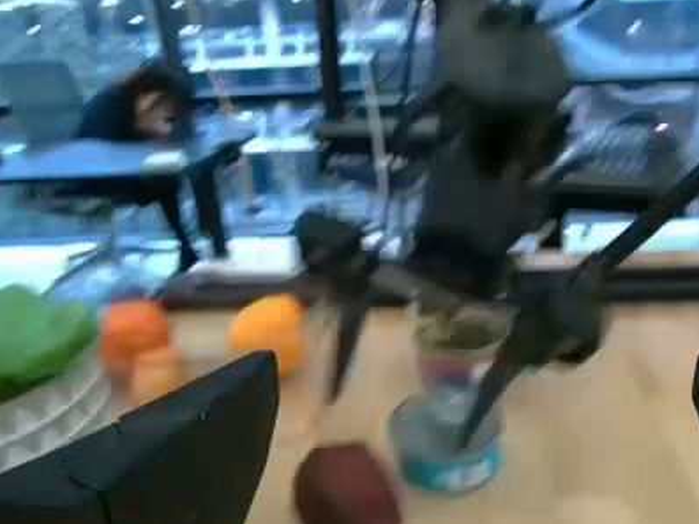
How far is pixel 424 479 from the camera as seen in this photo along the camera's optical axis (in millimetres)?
437

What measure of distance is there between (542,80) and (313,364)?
0.422 m

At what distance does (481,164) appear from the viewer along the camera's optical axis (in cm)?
31.4

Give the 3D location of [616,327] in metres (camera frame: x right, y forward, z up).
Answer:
(0.320, 0.647, -0.078)

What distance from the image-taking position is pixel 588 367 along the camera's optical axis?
573mm

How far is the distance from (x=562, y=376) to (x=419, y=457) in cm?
20.9

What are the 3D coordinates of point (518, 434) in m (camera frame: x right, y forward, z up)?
(0.149, 0.487, -0.153)

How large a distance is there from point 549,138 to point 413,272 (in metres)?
0.107

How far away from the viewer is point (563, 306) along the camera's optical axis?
312 millimetres

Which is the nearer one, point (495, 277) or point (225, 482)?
point (225, 482)

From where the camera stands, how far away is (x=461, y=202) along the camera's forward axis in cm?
31.6

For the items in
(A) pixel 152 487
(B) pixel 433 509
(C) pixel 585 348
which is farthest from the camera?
(B) pixel 433 509

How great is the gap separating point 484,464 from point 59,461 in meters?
0.410

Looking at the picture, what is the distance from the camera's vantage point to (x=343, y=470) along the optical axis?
0.386 metres

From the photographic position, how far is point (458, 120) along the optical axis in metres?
0.316

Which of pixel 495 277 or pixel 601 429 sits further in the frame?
pixel 601 429

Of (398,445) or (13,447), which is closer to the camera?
(13,447)

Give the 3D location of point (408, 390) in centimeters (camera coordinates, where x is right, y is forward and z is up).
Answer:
(6.1, 57.0, -13.0)

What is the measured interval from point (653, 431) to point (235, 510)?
1.603ft

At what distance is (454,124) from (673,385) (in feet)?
1.290

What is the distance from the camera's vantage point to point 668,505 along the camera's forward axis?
39.0cm

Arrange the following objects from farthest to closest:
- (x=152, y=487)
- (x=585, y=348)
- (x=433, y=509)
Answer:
(x=433, y=509), (x=585, y=348), (x=152, y=487)

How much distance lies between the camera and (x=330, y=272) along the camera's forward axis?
0.355m
